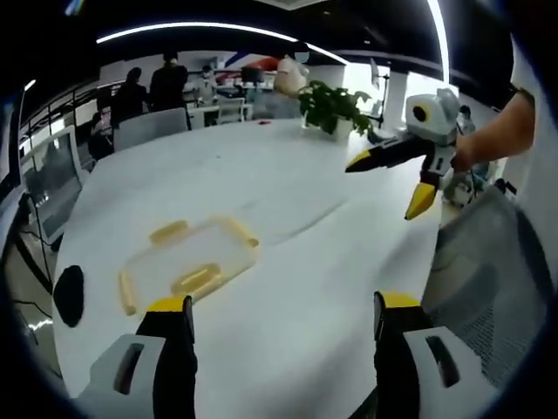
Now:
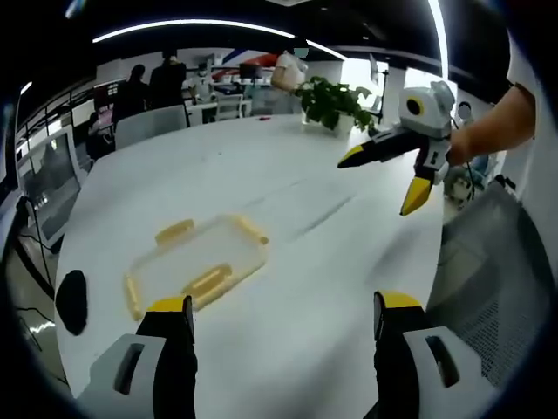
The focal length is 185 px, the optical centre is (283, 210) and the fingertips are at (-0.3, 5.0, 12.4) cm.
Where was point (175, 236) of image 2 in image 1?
[168, 235]
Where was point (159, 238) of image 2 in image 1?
[153, 237]
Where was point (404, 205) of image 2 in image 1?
[409, 210]
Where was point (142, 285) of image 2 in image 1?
[135, 281]
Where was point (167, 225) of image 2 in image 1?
[162, 225]
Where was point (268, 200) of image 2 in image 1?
[262, 203]
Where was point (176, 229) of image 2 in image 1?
[170, 229]
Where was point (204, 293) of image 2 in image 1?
[193, 290]
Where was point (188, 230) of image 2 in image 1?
[181, 230]
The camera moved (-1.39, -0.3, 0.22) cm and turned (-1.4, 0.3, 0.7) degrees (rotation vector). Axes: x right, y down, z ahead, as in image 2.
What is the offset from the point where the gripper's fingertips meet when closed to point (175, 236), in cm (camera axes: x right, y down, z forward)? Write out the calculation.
In image 1: (168, 235)
Lens distortion: too large to triangulate
Depth by eye ≈ 22.1 cm
Right of the camera ≈ -14.8 cm
Down from the camera ≈ 3.5 cm
From the fingertips = (right, down, depth) − fingertips = (-14.8, 3.5, 22.1) − (-0.3, 5.0, 12.4) = (-14.5, -1.5, 9.7) cm
Between the fingers? no
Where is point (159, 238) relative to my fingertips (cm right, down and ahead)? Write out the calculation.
In image 1: (153, 237)
Lens distortion: too large to triangulate
Depth by eye ≈ 20.3 cm
Right of the camera ≈ -16.3 cm
Down from the camera ≈ 3.7 cm
From the fingertips = (right, down, depth) − fingertips = (-16.3, 3.7, 20.3) − (-0.3, 5.0, 12.4) = (-16.0, -1.3, 7.9) cm
Between the fingers? no
